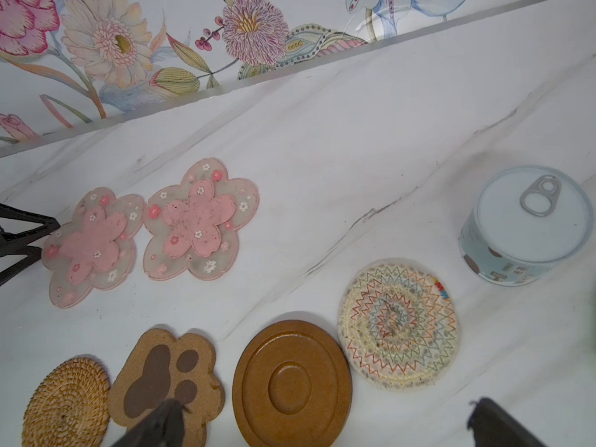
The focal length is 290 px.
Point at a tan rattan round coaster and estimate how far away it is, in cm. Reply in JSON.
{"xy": [65, 420], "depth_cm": 30.5}
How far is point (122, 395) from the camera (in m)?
0.30
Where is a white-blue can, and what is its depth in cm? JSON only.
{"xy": [529, 222], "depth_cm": 20.9}
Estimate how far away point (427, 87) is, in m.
0.34
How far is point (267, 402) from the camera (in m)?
0.26
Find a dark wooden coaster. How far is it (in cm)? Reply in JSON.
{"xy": [292, 383], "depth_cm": 26.3}
